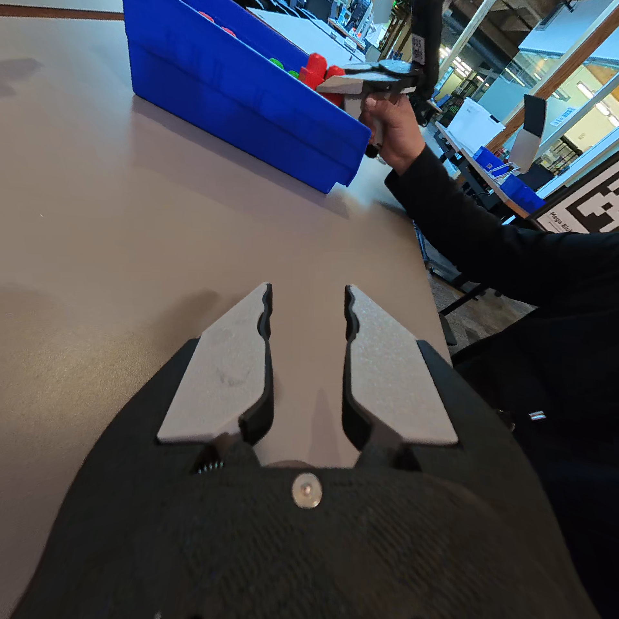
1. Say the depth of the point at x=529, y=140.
Close to 1920 millimeters.
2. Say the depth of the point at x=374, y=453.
Close to 59 millimeters.
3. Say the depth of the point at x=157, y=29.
Close to 258 millimeters.
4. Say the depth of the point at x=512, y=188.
Close to 1829 millimeters.
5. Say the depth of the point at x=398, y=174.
Close to 470 millimeters.
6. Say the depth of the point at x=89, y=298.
Close to 156 millimeters.
